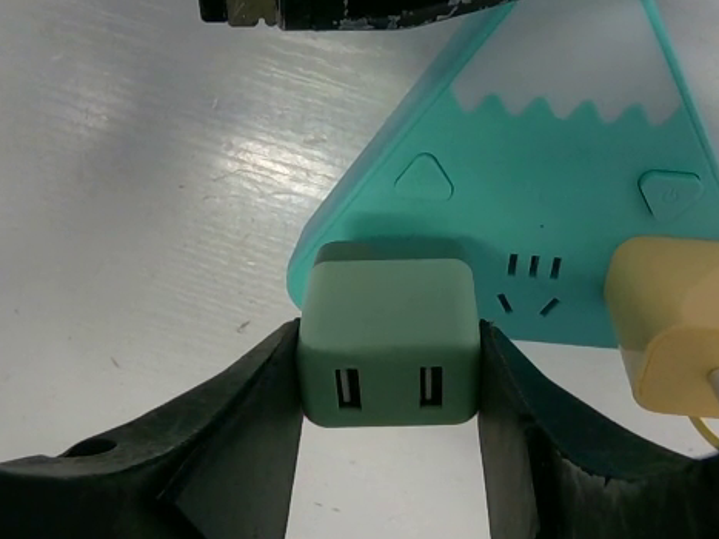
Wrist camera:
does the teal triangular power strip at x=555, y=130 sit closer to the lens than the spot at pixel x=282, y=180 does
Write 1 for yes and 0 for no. 1
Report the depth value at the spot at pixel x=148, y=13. 197 millimeters
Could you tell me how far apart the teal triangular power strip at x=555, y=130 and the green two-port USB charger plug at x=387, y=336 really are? 68 millimeters
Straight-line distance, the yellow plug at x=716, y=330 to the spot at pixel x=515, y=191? 60 millimeters
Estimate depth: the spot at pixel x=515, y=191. 159 millimeters
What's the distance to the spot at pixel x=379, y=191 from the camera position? 165 millimeters
